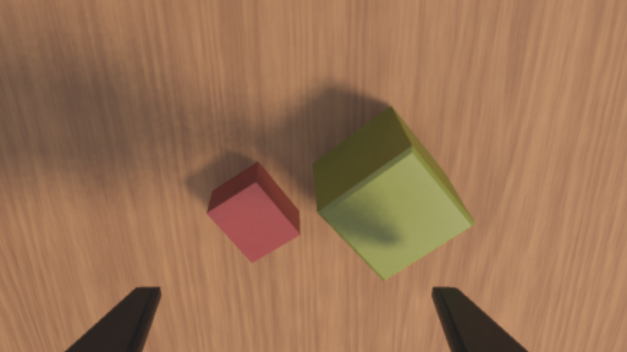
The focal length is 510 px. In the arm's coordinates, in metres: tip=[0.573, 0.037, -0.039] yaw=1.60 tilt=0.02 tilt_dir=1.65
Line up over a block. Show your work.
Block: pixel (254, 213)
Where the gripper would land: (293, 196)
Error right in the image: about -0.015 m
Error up in the image: about 0.002 m
Image right, in the arm's axes = (cos(yaw), sin(yaw)) = (cos(1.60), sin(1.60)) = (-0.029, 1.000)
Image up, in the arm's axes = (-sin(yaw), cos(yaw)) = (-1.000, -0.029)
Move = error right * image right + error up * image up = -0.015 * (-0.029, 1.000) + 0.002 * (-1.000, -0.029) = (-0.002, -0.015) m
Target = tip + move = (0.573, 0.037) + (-0.002, -0.015) = (0.571, 0.022) m
Distance to move = sqrt((-0.002)^2 + (-0.015)^2) = 0.015 m
Lined up to begin with (within 0.02 m)? 0.015 < 0.02, so yes
